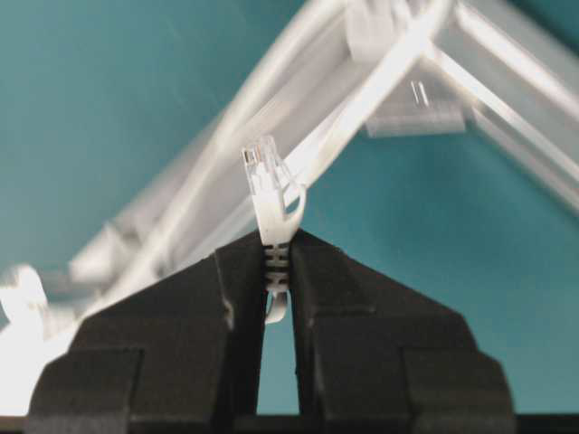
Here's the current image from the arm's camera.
Q: Could you tell me how far apart the spot at (448, 35) and the spot at (158, 91) really are (millimetres)? No need to be exact.
A: 112mm
Q: Could you tell me how far apart the spot at (223, 50) and the spot at (110, 178) really are (millimetres)? No need to be exact.
A: 66mm
Q: Could you tell me how far apart the spot at (514, 246) and the spot at (532, 198) really are (millimetres)? No need to be exact.
A: 19mm
